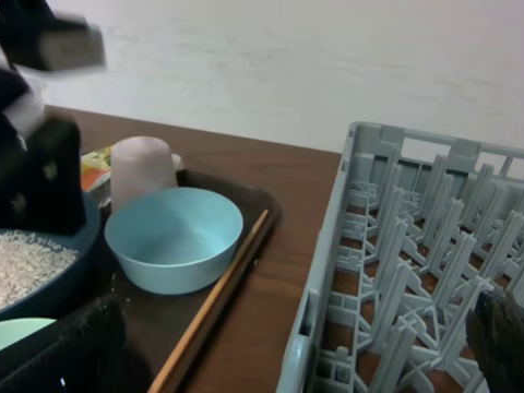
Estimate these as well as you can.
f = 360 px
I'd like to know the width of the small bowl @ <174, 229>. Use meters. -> 0.110 meters
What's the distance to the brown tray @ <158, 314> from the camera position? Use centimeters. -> 28.3 centimeters
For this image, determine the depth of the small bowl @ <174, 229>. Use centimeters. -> 37.2 centimeters
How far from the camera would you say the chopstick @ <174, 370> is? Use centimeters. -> 24.2 centimeters
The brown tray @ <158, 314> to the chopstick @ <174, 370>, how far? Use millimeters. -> 54 millimeters
